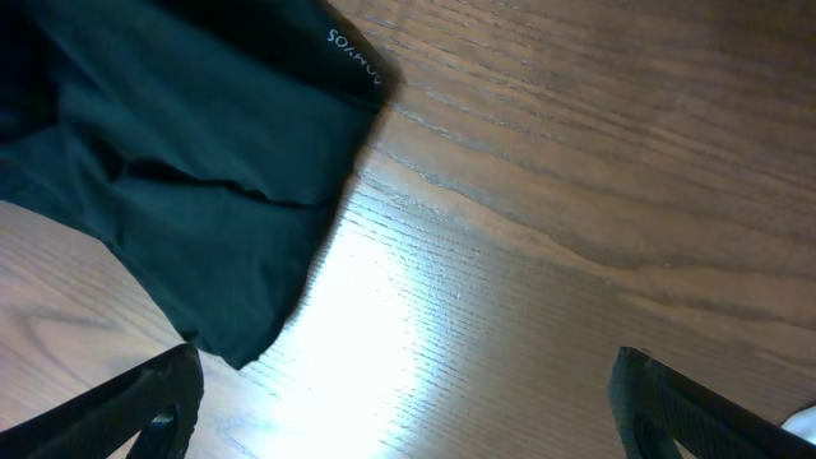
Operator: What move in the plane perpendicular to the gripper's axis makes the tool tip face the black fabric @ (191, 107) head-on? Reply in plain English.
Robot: About 12.7 cm to the left and 3.5 cm up.
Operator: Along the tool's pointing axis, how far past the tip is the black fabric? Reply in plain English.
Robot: Approximately 17.9 cm.
